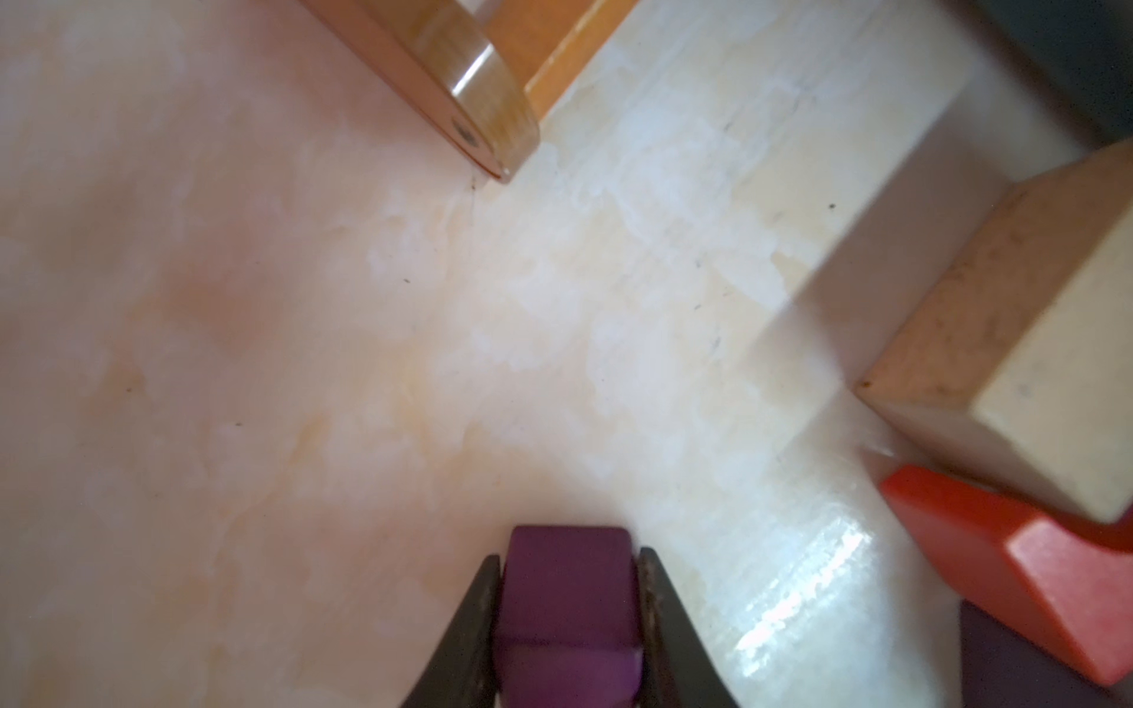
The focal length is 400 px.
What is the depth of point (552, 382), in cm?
10.1
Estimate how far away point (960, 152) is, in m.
0.094
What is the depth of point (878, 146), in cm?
9.5
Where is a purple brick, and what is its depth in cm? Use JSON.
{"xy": [568, 628], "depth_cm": 7.7}
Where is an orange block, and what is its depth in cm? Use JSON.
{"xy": [977, 556], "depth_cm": 7.4}
